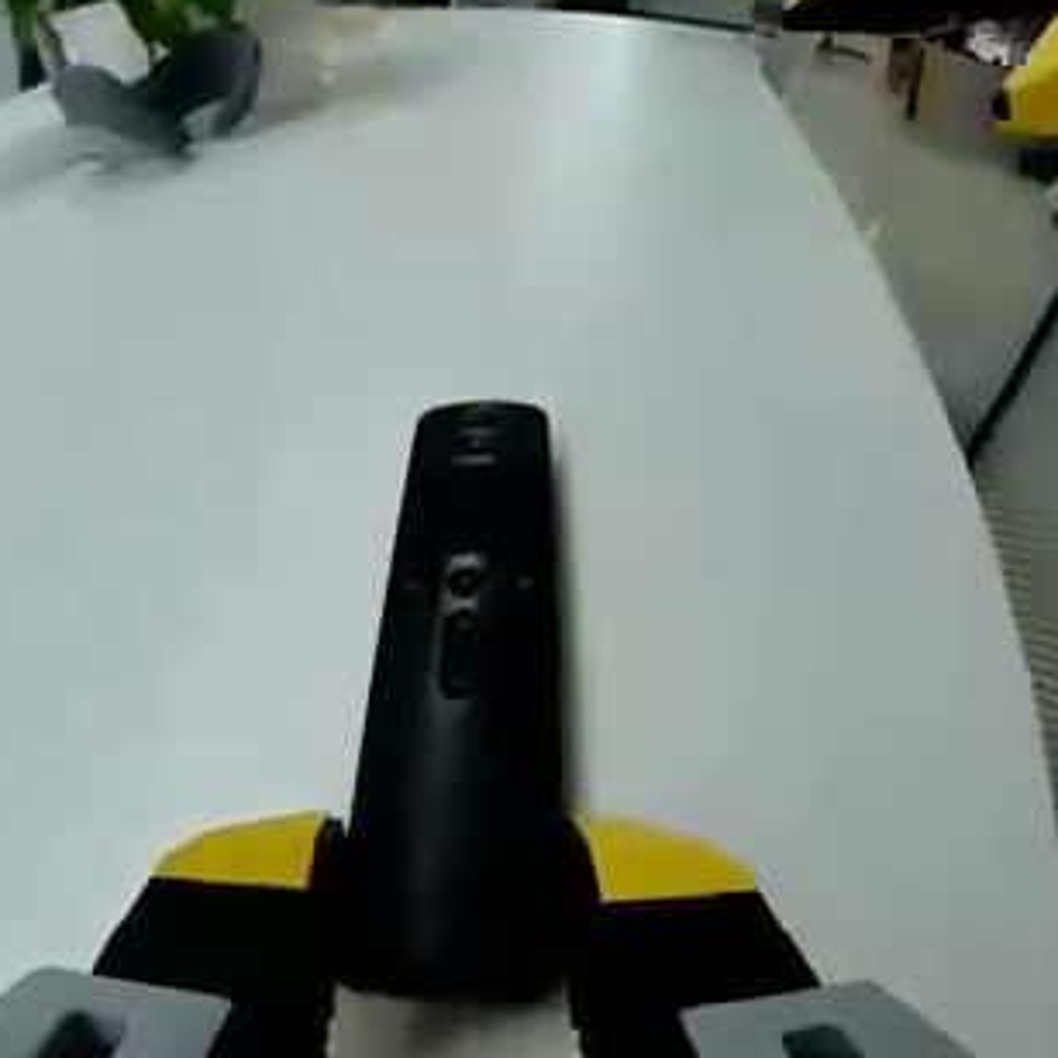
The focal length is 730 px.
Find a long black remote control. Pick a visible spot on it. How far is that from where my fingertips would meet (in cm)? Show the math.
Where the fingertips would meet: pixel (447, 735), depth: about 12.4 cm
Long black remote control: pixel (460, 825), depth: about 10.3 cm
Ahead = object depth - fingertip depth = 10.3 - 12.4 = -2.1 cm
Right of the fingertips: about 0.2 cm
Down from the fingertips: about 0.7 cm
Distance = sqrt(ahead^2 + right^2 + down^2) = sqrt((-2.1)^2 + 0.2^2 + 0.7^2) = 2.2 cm
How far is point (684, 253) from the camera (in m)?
0.316
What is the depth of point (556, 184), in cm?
39.0
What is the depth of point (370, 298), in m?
0.284
